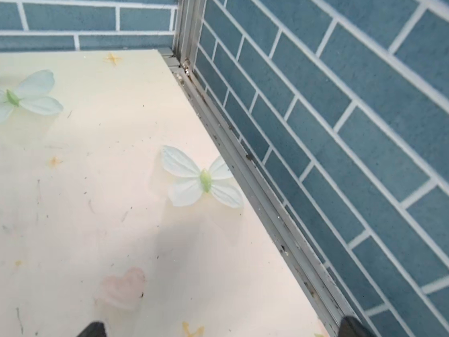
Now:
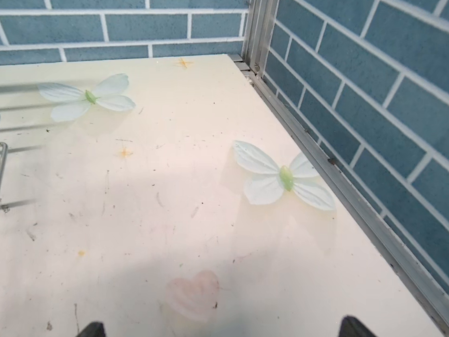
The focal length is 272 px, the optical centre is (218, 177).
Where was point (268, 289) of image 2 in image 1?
[184, 277]
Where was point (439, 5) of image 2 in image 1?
[319, 49]
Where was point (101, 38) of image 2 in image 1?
[19, 27]
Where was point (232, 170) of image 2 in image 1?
[159, 174]
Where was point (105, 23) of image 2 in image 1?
[24, 11]
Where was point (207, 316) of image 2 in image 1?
[134, 304]
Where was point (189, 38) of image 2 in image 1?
[118, 30]
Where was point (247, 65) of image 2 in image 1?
[177, 60]
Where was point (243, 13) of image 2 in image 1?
[173, 9]
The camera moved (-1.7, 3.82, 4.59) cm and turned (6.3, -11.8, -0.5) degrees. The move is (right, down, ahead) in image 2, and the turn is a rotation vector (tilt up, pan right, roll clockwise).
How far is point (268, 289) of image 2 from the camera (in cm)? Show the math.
Match in image 1: (184, 277)
Lens distortion: small, but non-square pixels can throw off triangulation
Depth ≈ 19.3 cm
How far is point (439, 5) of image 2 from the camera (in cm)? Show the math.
Match in image 1: (319, 49)
Lens distortion: small, but non-square pixels can throw off triangulation
Depth ≈ 22.1 cm
